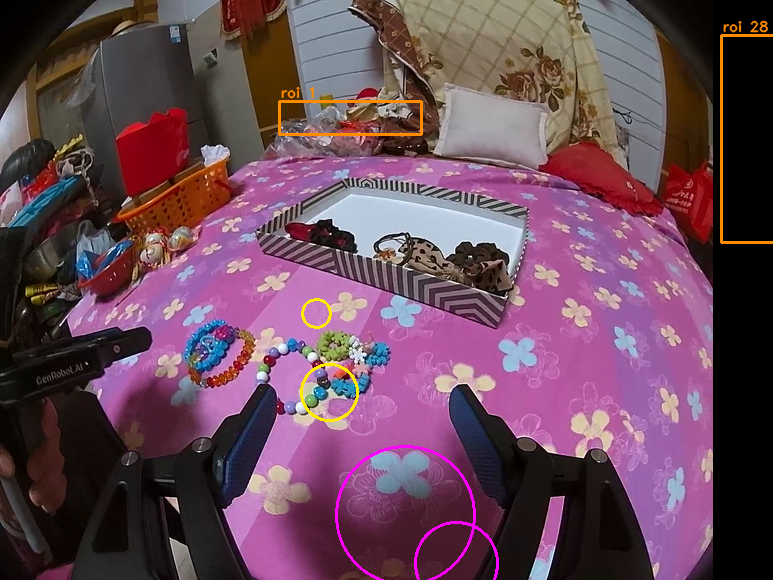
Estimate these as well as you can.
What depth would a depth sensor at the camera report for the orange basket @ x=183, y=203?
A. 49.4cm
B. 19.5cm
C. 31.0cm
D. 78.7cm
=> A
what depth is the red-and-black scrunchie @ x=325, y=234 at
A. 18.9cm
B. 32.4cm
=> B
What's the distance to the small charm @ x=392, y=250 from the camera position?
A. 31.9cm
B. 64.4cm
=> A
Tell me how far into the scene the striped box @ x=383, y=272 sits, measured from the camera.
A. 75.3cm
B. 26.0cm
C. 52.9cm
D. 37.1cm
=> B
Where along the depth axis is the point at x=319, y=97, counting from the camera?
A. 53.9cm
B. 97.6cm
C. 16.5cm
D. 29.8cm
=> B
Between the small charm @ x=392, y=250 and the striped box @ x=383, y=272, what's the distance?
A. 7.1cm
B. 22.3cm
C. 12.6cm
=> A
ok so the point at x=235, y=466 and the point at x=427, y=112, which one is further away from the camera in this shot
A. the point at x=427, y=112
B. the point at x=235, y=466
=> A
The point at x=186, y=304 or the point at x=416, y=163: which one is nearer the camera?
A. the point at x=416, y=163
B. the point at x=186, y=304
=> B
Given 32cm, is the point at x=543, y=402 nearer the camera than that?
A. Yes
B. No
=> A
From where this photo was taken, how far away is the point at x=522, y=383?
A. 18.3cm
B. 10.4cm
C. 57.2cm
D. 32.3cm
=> A
